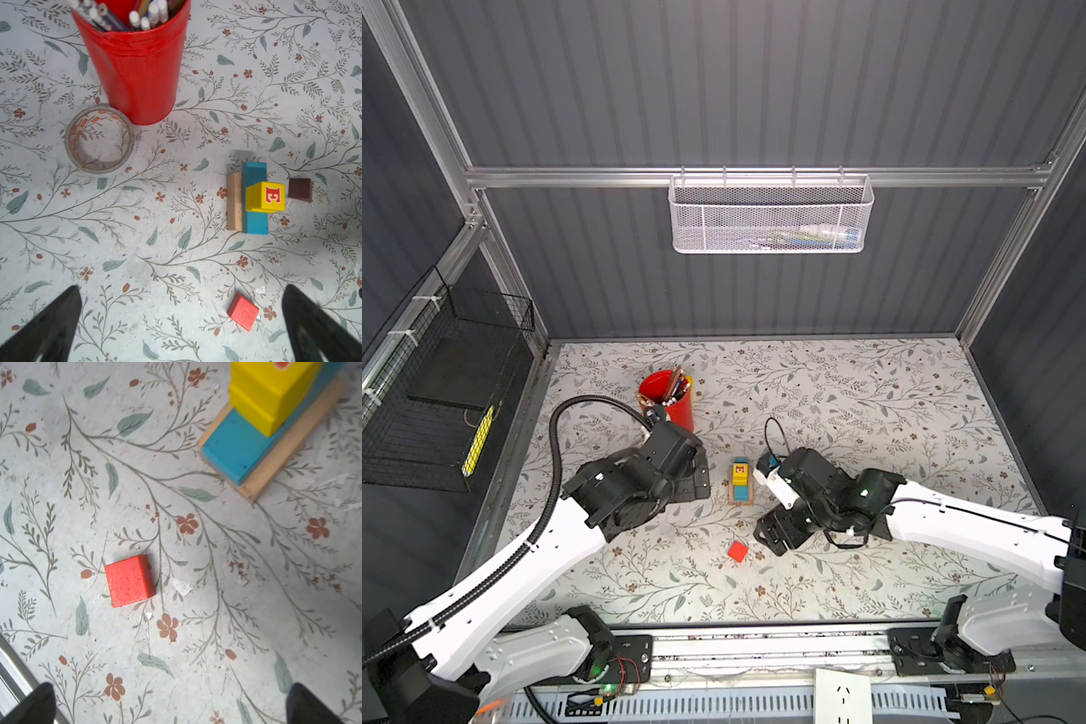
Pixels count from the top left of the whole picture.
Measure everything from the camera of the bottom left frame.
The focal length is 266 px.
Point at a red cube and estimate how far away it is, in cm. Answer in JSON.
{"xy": [130, 581], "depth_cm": 19.3}
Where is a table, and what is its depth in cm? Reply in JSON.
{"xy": [216, 622], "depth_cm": 19.1}
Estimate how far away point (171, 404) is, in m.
0.205
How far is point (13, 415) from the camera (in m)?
0.242
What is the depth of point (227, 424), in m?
0.150
